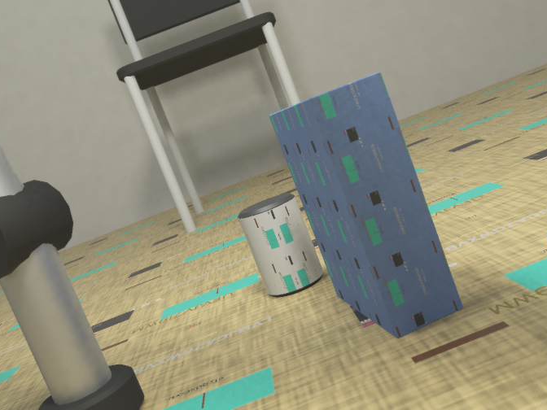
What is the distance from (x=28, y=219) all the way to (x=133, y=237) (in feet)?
5.142

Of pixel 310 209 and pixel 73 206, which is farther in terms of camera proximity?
pixel 73 206

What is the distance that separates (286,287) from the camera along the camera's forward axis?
28.81 inches

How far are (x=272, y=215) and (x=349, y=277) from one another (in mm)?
168

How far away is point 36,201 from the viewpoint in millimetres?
539

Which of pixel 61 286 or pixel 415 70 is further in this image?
pixel 415 70

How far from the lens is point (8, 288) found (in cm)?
53.3

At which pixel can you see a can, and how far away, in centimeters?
(281, 245), 72.3 centimeters

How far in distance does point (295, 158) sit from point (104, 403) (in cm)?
27.9

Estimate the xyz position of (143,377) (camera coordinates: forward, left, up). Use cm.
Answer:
(64.9, 13.5, -18.0)

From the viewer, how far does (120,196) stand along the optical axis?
2613mm

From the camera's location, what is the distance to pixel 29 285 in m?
0.529

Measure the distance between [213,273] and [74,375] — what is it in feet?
1.595

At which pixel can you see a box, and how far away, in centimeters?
(367, 206), 49.0 centimeters

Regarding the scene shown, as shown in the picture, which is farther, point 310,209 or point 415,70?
point 415,70

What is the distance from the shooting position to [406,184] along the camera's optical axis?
496 millimetres

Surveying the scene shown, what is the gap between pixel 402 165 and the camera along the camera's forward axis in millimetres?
494

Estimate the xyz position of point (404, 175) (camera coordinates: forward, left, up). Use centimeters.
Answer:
(49.5, -10.5, 2.4)

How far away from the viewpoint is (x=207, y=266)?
43.29 inches
